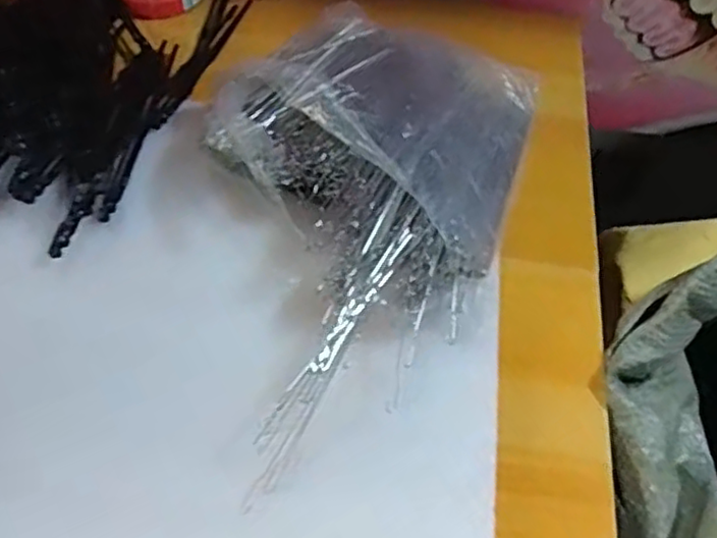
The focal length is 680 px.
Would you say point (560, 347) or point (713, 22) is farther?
point (713, 22)

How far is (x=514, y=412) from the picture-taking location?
17.54 inches

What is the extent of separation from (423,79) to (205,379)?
302 millimetres

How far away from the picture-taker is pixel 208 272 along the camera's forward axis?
50.6cm

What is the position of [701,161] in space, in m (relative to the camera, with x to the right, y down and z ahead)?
(0.484, -0.152, 0.949)

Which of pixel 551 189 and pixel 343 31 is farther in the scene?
pixel 343 31

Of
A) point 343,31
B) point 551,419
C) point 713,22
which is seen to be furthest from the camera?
point 713,22

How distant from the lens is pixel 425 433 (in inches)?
16.35

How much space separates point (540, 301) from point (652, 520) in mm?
158

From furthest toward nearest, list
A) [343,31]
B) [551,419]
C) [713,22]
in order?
[713,22]
[343,31]
[551,419]

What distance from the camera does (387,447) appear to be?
409 mm

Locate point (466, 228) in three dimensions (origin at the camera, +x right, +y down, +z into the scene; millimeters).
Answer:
(77, -29, 481)

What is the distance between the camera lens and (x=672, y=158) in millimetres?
960

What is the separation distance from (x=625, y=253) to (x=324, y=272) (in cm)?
29.9

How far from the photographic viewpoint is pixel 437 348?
0.439m

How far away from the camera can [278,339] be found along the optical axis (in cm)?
45.2

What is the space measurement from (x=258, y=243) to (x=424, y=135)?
0.152 metres

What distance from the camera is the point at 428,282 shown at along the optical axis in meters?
0.462

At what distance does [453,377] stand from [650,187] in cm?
69.5

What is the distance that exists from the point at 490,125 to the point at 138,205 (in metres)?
0.296

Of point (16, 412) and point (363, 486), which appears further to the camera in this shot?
point (16, 412)

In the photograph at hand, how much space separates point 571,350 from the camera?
472 millimetres

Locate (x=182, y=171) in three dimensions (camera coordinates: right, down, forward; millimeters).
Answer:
(-146, -81, 560)
